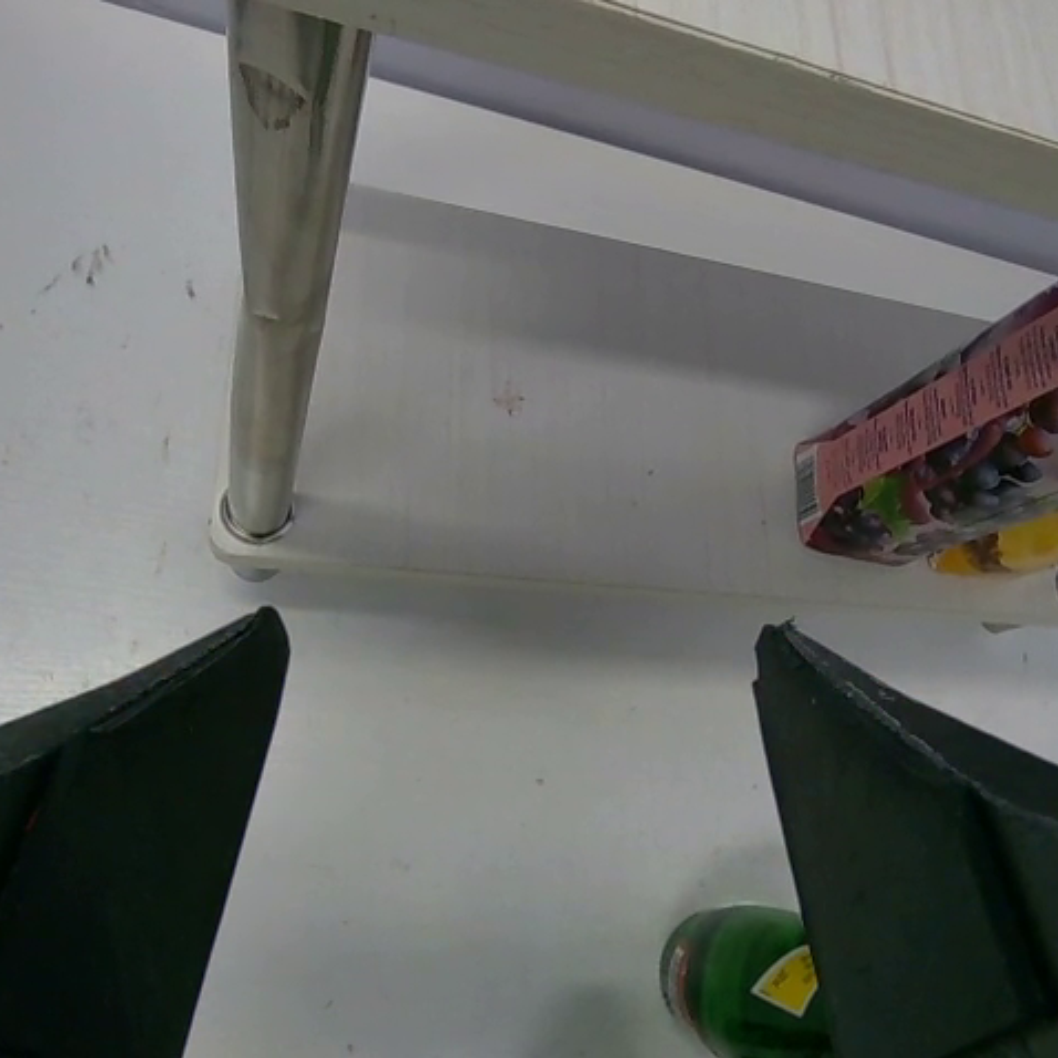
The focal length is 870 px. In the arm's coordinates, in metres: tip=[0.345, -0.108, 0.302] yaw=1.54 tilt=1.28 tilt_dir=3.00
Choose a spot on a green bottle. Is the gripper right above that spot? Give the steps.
Green bottle: pixel (740, 974)
Going straight down, the gripper lands at: (326, 786)
Error right in the image ~ 0.166 m
Error up in the image ~ -0.075 m
Image right, in the arm's axes = (cos(yaw), sin(yaw)) = (cos(1.54), sin(1.54)) = (0.031, 1.000)
Image up, in the arm's axes = (-sin(yaw), cos(yaw)) = (-1.000, 0.031)
Move = error right * image right + error up * image up = 0.166 * (0.031, 1.000) + (-0.075) * (-1.000, 0.031) = (0.080, 0.164) m
Goal = tip + move = (0.345, -0.108) + (0.080, 0.164) = (0.425, 0.056) m
Distance to move = sqrt(0.080**2 + 0.164**2) = 0.182 m
Lined up (within 0.02 m)? 0.182 >= 0.02, so no
